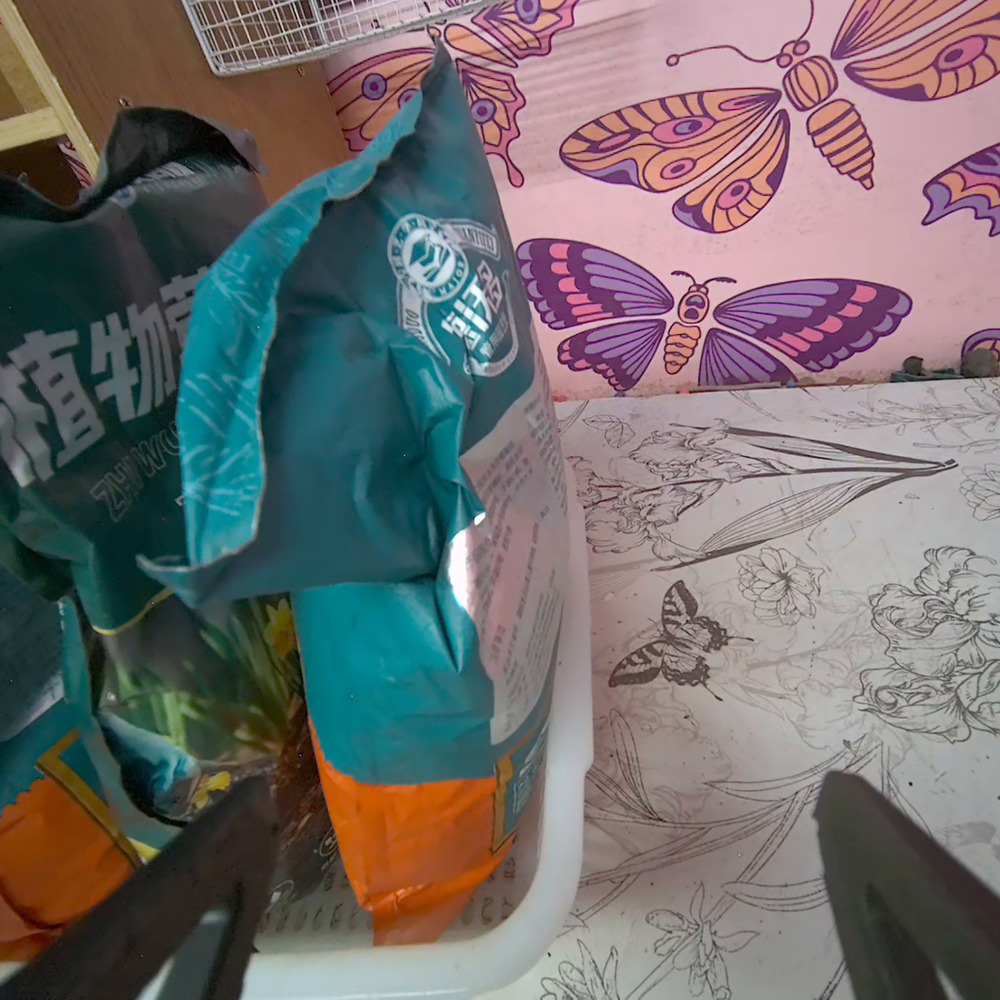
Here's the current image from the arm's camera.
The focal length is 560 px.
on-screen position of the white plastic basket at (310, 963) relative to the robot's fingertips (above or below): below
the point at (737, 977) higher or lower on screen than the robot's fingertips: lower
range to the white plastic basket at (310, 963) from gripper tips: 5.5 in
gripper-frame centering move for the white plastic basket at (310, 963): left by 2.9 in; down by 4.4 in
